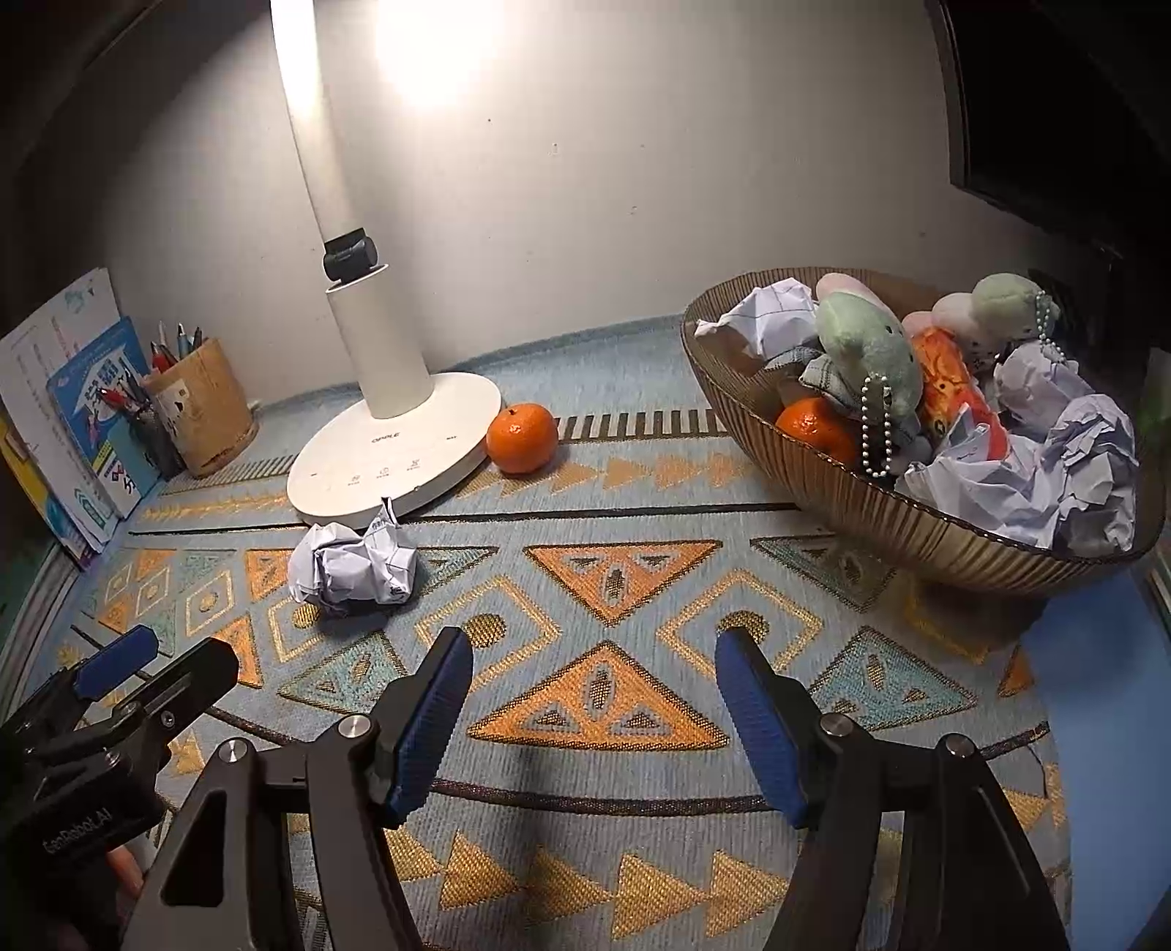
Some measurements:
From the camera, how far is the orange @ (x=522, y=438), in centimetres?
22.5 centimetres

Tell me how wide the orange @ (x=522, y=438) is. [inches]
1.5 inches

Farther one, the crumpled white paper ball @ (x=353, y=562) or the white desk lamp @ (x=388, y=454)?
the white desk lamp

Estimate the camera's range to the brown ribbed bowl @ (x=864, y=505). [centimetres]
10.7 centimetres

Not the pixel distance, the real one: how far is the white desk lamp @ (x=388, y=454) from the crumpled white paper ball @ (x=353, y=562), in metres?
0.103 metres

